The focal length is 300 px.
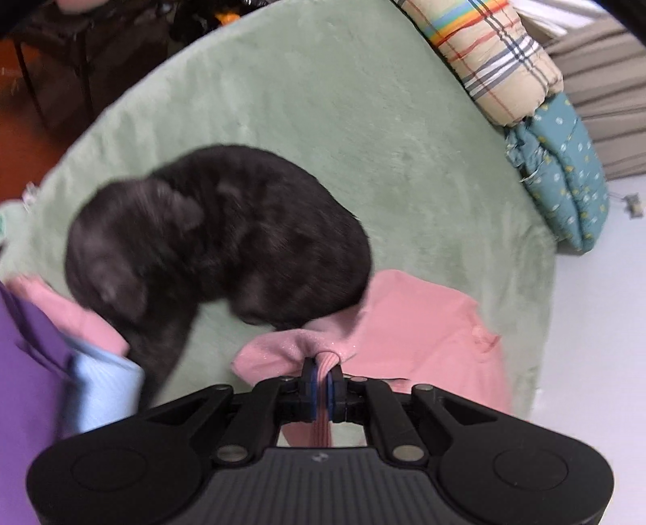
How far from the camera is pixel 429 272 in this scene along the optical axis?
0.548 m

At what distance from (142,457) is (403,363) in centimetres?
47.7

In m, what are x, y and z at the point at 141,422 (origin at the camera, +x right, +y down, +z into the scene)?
(-0.048, 0.035, 0.064)

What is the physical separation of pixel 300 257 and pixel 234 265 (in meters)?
0.072

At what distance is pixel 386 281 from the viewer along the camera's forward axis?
19.08 inches

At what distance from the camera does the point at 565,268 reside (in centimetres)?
107.3

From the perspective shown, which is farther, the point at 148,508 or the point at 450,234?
the point at 450,234

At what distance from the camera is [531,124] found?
77.8 cm

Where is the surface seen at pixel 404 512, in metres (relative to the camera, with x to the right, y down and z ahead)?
(0.015, 0.040, 0.042)

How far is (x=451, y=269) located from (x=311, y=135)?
1.267 ft

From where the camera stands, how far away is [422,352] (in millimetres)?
512

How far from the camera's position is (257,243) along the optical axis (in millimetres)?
298

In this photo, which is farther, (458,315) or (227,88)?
(458,315)

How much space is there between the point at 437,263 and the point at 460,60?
2.278 feet

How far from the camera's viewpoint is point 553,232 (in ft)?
3.412

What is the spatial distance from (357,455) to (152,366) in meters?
0.288

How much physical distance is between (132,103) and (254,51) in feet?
0.728

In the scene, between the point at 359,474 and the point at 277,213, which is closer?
the point at 359,474

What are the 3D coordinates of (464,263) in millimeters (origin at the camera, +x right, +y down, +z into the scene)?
(326, -67, 617)

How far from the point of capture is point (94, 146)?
0.260 metres

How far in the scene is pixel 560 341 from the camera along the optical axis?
0.946 m

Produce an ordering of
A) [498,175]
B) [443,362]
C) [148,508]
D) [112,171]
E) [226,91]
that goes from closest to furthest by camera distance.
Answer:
1. [148,508]
2. [112,171]
3. [226,91]
4. [443,362]
5. [498,175]

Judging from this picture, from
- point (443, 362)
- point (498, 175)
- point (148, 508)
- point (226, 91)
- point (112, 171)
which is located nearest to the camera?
point (148, 508)
